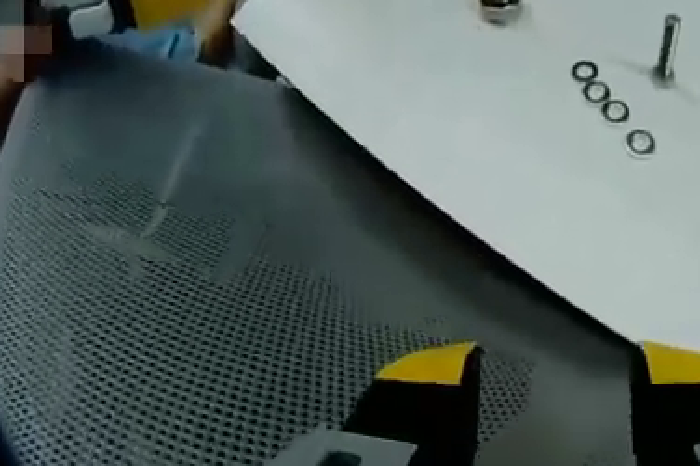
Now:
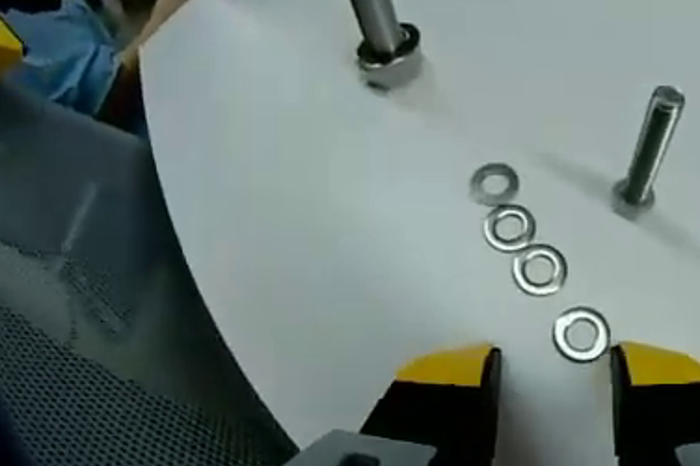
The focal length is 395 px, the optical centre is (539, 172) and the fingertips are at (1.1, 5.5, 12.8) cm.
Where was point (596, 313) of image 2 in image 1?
[649, 134]
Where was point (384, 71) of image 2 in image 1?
[501, 13]
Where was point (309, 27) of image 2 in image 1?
out of view
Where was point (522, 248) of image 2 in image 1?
[602, 103]
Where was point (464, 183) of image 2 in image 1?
[566, 72]
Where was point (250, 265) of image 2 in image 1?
[429, 139]
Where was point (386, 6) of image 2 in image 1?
out of view
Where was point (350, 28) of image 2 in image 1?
out of view
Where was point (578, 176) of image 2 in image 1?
[633, 65]
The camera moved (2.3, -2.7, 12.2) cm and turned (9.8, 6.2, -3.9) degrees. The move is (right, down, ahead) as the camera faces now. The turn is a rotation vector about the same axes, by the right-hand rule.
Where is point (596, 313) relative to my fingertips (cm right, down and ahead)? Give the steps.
In image 1: (649, 134)
Lens distortion: too large to triangulate
Estimated depth ≈ 13.0 cm
Right of the camera ≈ 2.0 cm
Down from the camera ≈ 4.9 cm
From the fingertips = (right, down, depth) - fingertips = (2.0, 4.9, 13.0) - (1.1, 5.5, 12.8) = (0.9, -0.6, 0.2) cm
If I closed now, would that point be between the fingertips? yes
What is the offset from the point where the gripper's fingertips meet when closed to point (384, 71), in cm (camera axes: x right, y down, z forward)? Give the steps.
In image 1: (501, 13)
Lens distortion: too large to triangulate
Estimated depth ≈ 18.3 cm
Right of the camera ≈ -7.8 cm
Down from the camera ≈ -5.1 cm
From the fingertips = (right, down, depth) - fingertips = (-7.8, -5.1, 18.3) - (1.1, 5.5, 12.8) = (-8.9, -10.6, 5.5) cm
If I closed now, would that point be between the fingertips? no
